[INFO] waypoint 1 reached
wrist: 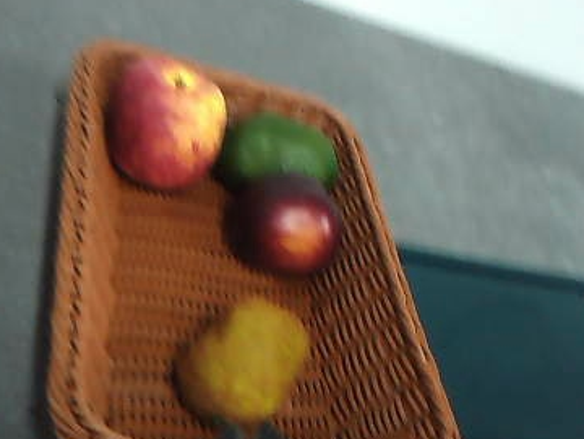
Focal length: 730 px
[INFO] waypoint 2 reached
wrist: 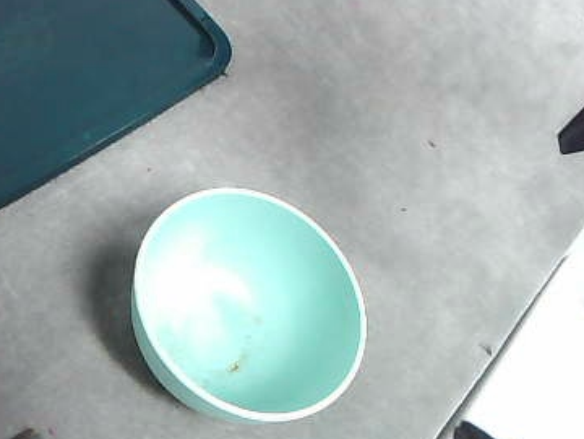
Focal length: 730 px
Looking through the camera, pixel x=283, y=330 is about 15.8 inches away.
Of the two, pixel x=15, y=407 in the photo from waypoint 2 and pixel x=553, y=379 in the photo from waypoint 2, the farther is pixel x=553, y=379 in the photo from waypoint 2.
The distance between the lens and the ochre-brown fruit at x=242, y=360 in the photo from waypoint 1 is 13.2 inches.
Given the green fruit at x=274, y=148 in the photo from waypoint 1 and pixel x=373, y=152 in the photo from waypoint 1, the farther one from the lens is pixel x=373, y=152 in the photo from waypoint 1.
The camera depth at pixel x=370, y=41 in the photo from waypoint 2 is 23.1 inches.
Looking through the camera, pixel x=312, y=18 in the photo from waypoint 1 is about 29.9 inches away.
